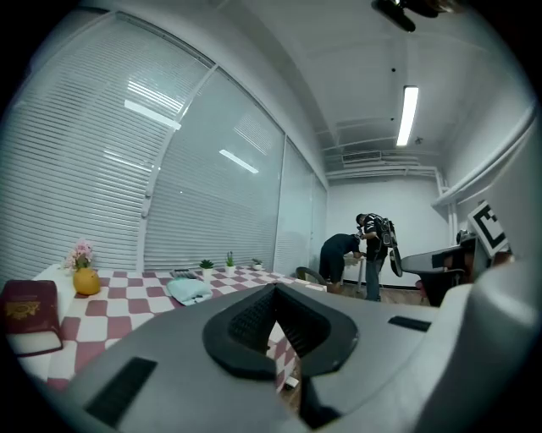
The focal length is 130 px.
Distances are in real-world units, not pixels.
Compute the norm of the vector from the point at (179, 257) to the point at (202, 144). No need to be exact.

0.70 m

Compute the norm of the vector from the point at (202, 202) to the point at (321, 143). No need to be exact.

3.14 m

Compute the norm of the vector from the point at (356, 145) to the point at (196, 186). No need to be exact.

3.42 m

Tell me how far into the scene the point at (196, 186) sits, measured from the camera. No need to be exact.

0.68 m

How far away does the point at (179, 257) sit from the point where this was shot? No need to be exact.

0.60 m

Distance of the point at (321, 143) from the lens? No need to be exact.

2.77 m

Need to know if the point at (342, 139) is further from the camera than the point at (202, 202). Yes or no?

yes

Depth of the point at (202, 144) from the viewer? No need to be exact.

0.69 m

